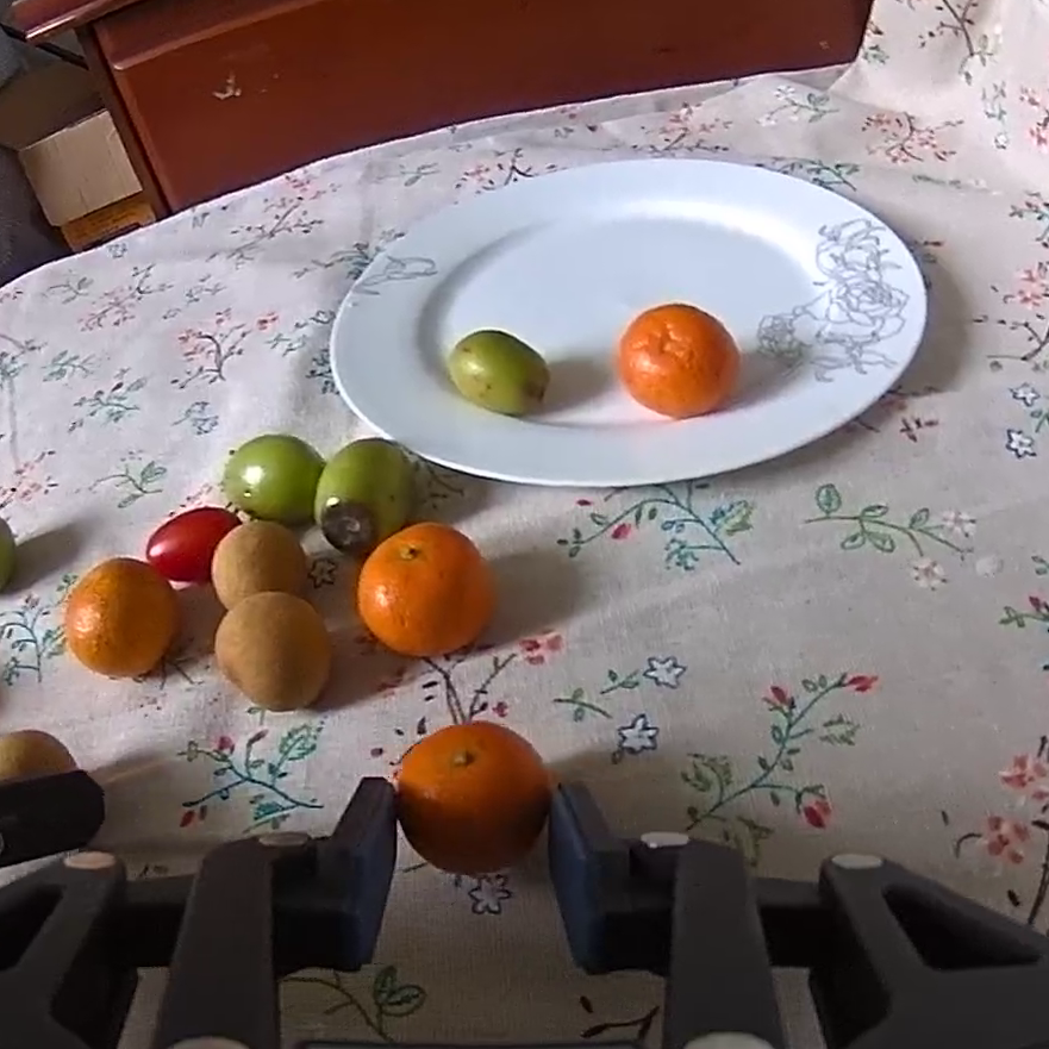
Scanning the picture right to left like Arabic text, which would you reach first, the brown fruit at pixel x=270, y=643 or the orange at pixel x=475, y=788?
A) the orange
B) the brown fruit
A) the orange
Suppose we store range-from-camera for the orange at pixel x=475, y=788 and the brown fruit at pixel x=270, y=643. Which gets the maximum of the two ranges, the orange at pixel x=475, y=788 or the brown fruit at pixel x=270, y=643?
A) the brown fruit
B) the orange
A) the brown fruit
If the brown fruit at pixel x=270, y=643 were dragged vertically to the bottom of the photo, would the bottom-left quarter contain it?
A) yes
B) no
A) yes
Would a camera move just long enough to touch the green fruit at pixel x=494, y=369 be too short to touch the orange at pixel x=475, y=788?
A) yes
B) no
B) no
